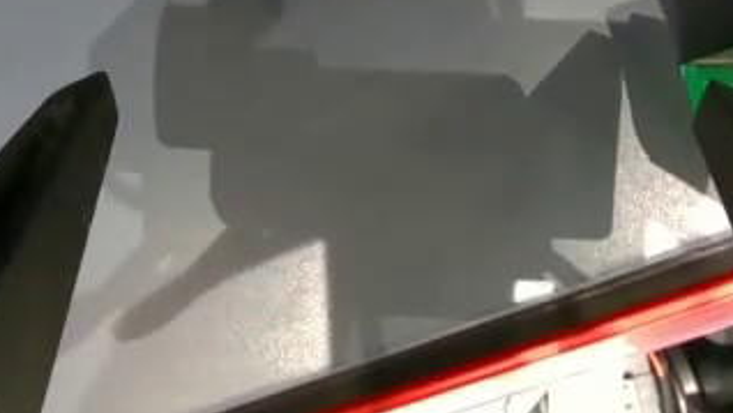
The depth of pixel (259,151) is 0.166 m.
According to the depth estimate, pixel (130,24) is 0.161 m from the camera.
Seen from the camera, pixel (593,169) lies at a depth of 0.164 m.
